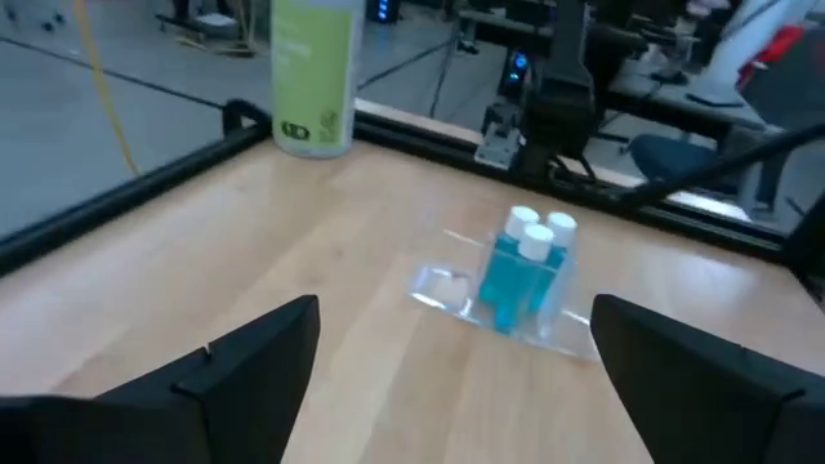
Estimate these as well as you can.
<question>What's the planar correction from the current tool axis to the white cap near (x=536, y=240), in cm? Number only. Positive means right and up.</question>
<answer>[7.8, -5.2]</answer>
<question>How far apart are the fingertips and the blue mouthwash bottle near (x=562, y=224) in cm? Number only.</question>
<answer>24.4</answer>
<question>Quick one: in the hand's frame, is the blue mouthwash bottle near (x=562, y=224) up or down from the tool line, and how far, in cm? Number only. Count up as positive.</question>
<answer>-4.8</answer>
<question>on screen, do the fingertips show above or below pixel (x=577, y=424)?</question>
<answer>above</answer>
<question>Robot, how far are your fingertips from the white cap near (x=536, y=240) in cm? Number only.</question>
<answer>21.4</answer>
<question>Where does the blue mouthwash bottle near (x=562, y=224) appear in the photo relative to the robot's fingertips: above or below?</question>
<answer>above</answer>
